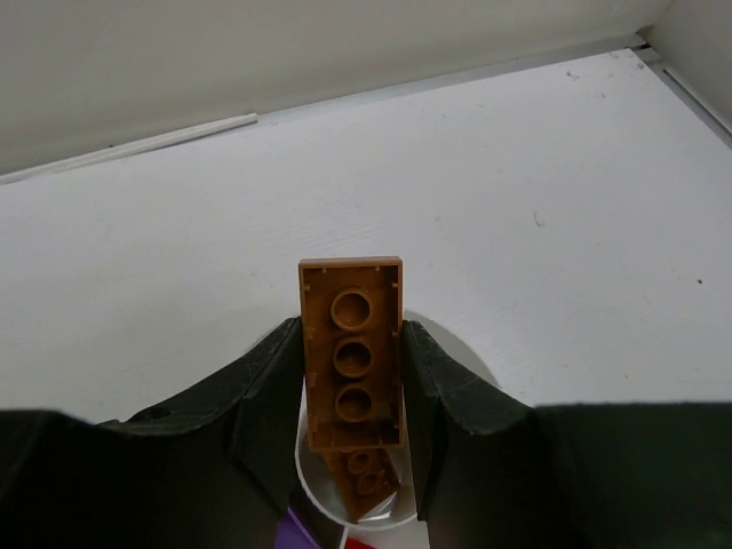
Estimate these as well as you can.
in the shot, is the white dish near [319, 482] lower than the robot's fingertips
yes
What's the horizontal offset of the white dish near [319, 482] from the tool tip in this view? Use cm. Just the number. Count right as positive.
-1.4
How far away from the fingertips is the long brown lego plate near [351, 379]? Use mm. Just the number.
16
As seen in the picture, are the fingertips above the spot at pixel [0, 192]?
no
